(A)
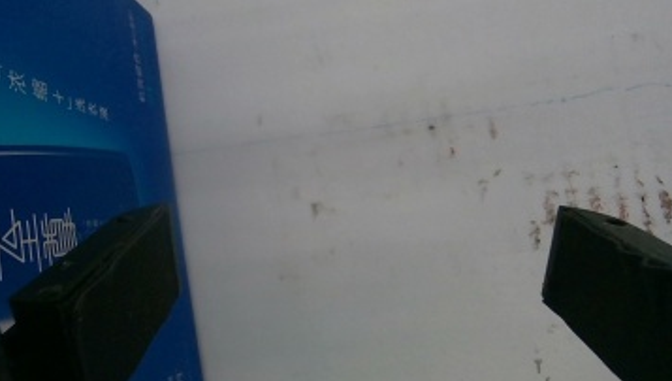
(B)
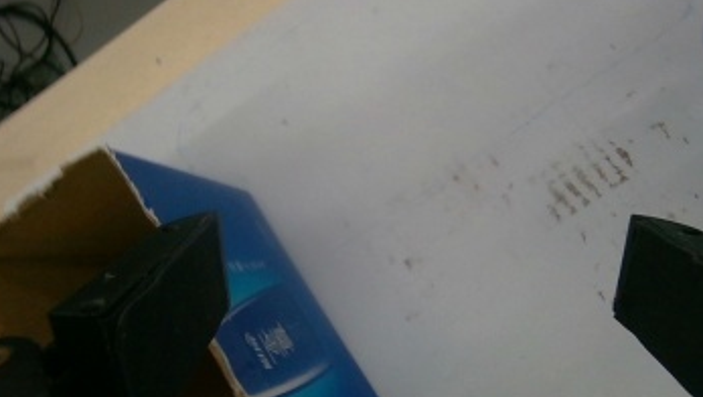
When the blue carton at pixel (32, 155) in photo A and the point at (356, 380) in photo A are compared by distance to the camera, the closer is the blue carton at pixel (32, 155) in photo A.
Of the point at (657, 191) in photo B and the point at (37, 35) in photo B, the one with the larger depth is the point at (37, 35) in photo B.
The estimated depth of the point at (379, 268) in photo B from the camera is 34.9 cm.
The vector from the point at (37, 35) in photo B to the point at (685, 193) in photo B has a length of 147.9 cm.
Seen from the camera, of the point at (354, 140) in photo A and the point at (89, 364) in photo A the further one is the point at (354, 140) in photo A.
